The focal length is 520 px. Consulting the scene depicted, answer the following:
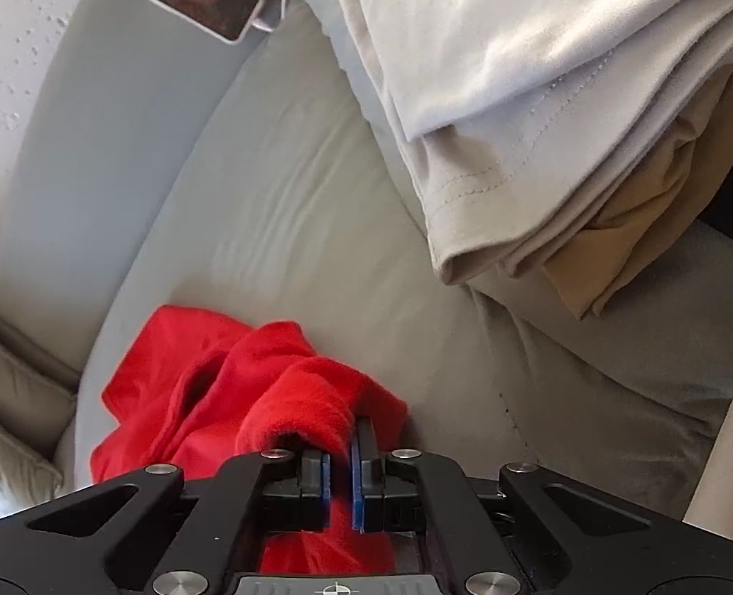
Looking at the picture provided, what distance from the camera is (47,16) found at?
62.5 cm

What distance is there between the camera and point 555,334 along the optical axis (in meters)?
0.18

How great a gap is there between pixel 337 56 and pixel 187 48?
30.3cm

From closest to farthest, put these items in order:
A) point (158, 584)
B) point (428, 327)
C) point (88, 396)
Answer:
point (158, 584)
point (428, 327)
point (88, 396)

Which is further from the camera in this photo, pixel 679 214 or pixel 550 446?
pixel 550 446

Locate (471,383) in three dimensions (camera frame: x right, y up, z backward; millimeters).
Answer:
(42, -34, -204)

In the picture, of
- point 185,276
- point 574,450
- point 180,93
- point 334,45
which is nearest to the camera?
point 574,450

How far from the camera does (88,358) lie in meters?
0.93

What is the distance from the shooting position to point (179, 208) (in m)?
0.61

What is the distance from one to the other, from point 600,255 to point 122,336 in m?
0.66

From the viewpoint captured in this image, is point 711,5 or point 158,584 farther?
point 711,5

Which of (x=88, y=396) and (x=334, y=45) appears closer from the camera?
(x=334, y=45)

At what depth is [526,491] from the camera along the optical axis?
7.9cm

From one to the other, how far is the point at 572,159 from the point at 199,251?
43.8cm

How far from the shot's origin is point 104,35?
0.58 meters

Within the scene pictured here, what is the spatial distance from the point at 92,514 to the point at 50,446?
3.671ft

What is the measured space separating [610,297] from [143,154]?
2.236 ft

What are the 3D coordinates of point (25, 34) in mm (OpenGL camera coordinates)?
(-534, 424, -632)

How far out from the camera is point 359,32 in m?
0.20

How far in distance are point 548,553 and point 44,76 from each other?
932 millimetres

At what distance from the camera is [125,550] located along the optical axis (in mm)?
61

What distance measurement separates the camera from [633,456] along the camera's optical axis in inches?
6.00

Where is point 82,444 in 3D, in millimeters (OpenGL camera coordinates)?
(-460, -237, -745)
